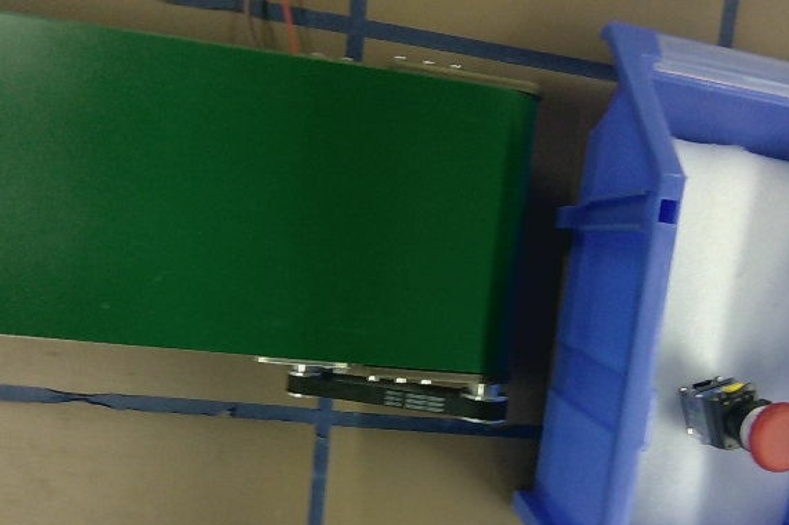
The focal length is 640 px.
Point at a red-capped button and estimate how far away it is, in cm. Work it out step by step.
Position in the image: (781, 434)
Edge pixels: (780, 404), (780, 471)
Size in pixels = 471 - 404 = 67 px
Physical size ≈ 3.7 cm
Distance from the camera = focal length × physical size / size in pixels = 640 × 3.7 / 67 = 35.3 cm
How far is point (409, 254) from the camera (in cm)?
33.4
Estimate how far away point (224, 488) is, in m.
0.405
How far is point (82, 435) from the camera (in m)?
0.386
